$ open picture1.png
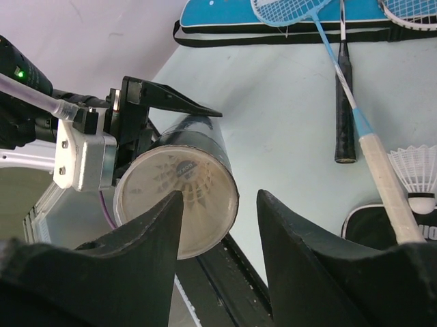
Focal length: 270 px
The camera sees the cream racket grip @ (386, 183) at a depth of 13.3 inches.
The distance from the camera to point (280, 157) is 18.2 inches.
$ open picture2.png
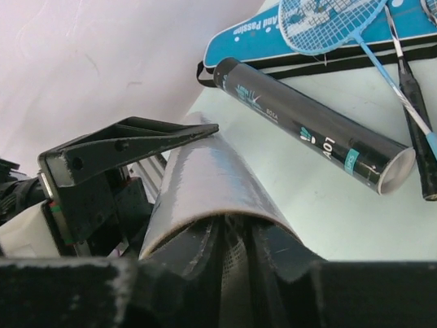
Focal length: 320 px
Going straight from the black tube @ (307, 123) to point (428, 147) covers 6.1 inches.
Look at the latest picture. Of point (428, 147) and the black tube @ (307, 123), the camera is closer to point (428, 147).
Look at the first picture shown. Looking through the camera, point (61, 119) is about 7.0 inches away.
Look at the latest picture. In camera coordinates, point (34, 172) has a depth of 28.1 inches.
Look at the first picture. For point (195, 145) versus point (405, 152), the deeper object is point (405, 152).
